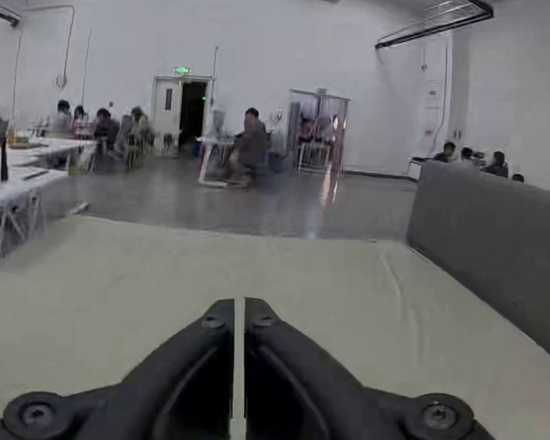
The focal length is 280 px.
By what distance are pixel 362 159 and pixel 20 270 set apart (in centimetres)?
796.4

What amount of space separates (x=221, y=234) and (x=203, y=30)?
6.581 metres

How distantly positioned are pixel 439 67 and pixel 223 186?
685.2 centimetres

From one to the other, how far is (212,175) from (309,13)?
5.179 m

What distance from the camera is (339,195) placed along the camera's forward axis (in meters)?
5.247

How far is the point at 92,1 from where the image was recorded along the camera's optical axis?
15.631ft

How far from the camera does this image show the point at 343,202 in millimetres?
4737

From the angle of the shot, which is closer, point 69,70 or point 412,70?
point 69,70

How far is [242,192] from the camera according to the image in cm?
450.6

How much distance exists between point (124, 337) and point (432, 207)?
150.4 cm

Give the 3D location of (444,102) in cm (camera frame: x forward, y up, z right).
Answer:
(642.0, 295.9, 473.3)

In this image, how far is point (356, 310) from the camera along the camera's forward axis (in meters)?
0.954

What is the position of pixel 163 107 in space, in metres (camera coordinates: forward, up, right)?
(6.267, 2.782, -2.774)

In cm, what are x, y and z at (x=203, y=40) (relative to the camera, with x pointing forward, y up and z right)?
(586.1, 442.9, -169.3)

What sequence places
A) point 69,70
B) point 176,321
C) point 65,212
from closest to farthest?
point 176,321
point 65,212
point 69,70

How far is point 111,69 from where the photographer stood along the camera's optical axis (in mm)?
5609

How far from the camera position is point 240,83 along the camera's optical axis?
21.094 feet

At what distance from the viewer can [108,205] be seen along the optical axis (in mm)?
3003

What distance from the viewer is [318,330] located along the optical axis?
2.742 ft

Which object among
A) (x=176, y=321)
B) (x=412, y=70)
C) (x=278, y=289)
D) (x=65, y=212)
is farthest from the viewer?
(x=412, y=70)

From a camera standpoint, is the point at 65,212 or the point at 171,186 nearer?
the point at 65,212

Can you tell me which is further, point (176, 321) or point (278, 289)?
point (278, 289)

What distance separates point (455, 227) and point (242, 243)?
106.2 cm
